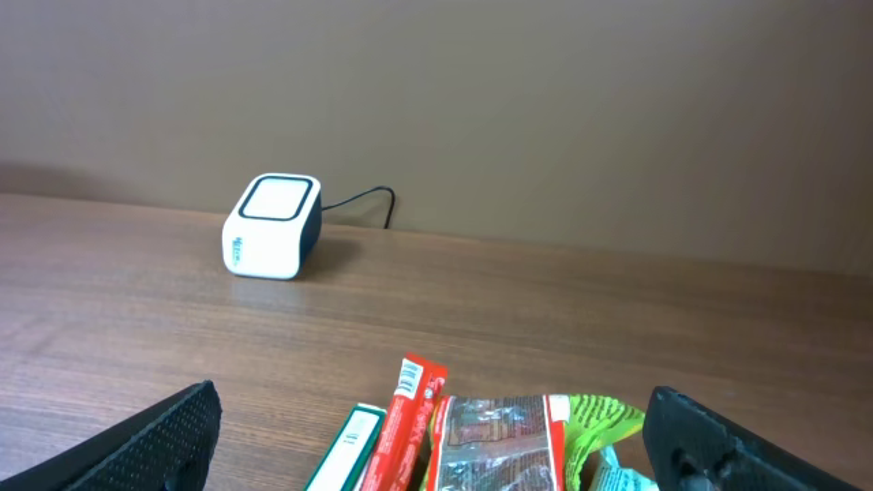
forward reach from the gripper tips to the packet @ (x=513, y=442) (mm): 102
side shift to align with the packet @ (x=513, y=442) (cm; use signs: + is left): -4
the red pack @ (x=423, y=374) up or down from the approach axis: down
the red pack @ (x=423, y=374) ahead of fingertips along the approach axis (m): 0.15
